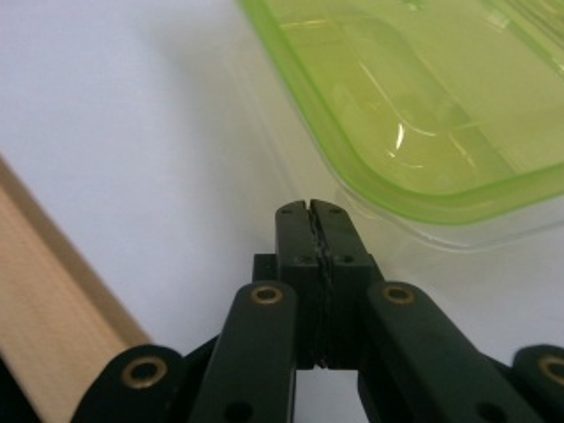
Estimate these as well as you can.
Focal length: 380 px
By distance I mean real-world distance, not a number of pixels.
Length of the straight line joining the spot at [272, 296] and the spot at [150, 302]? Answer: 6.1 cm
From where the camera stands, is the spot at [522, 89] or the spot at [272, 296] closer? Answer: the spot at [272, 296]
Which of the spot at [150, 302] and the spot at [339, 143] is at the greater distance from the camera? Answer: the spot at [339, 143]
